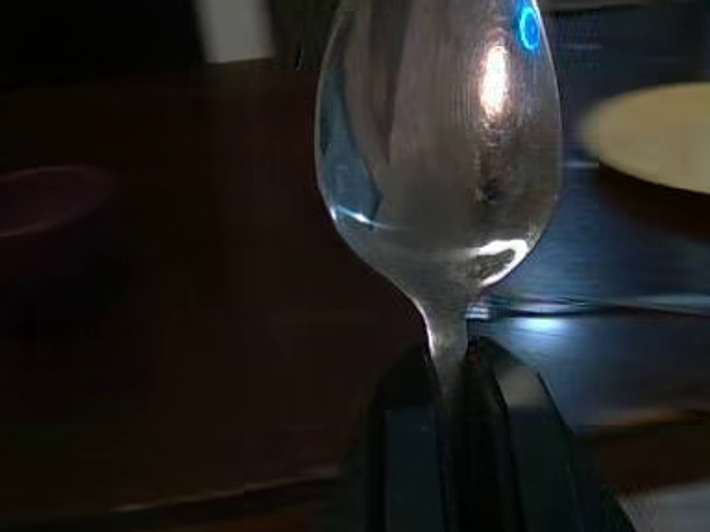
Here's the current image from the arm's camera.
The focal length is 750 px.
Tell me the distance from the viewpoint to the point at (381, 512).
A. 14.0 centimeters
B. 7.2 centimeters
B
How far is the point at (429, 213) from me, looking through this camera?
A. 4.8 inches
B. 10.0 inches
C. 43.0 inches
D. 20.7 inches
A
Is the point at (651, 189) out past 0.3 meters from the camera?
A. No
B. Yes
B
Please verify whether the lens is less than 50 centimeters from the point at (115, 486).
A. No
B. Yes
B
